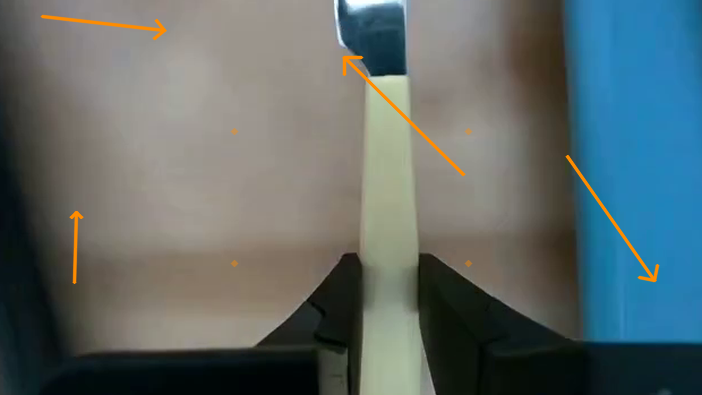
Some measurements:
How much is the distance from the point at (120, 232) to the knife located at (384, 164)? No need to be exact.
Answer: about 4 in
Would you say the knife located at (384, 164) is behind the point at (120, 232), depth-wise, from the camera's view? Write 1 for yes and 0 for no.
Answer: 0
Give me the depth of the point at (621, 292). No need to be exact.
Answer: about 4 in
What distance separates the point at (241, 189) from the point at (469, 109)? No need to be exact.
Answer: about 3 in
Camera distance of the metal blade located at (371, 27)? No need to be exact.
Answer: about 4 in
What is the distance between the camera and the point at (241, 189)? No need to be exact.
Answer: about 5 in
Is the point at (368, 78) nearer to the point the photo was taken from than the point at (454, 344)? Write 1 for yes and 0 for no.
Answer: 0
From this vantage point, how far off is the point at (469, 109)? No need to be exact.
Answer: about 4 in
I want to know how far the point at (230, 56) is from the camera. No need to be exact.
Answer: about 5 in
